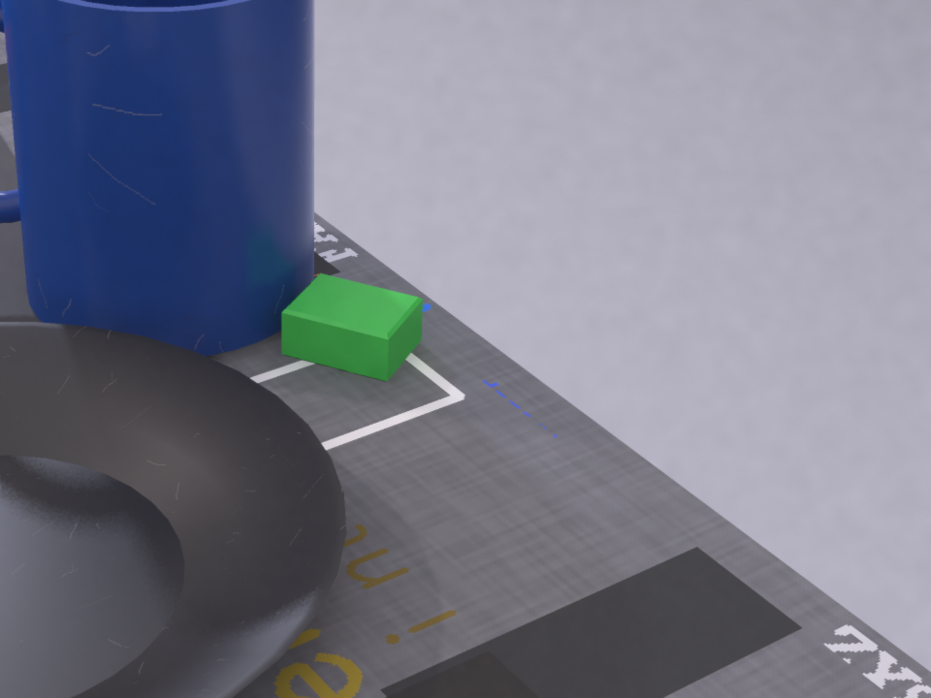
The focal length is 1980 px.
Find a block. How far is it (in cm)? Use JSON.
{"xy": [352, 327], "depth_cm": 58.0}
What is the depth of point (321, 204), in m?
2.445
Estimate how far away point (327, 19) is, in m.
2.939
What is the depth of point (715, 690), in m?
0.477
